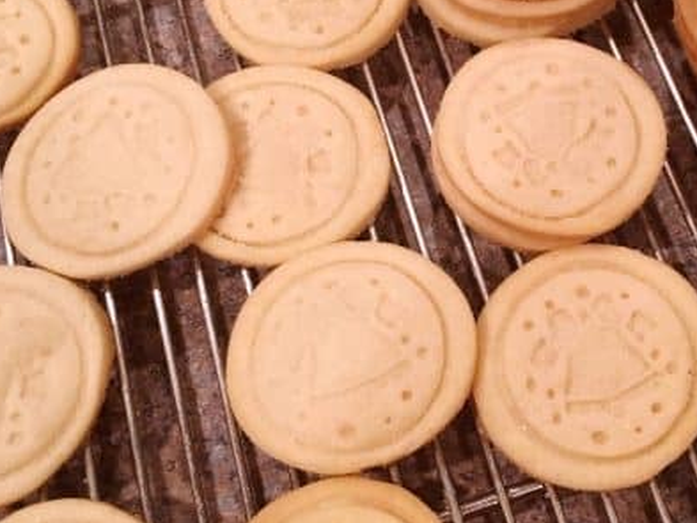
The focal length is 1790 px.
Operator: Not the length, the width: how wide is the stamped cookie at (x=350, y=357)?
Robot: The stamped cookie at (x=350, y=357): about 72 millimetres.
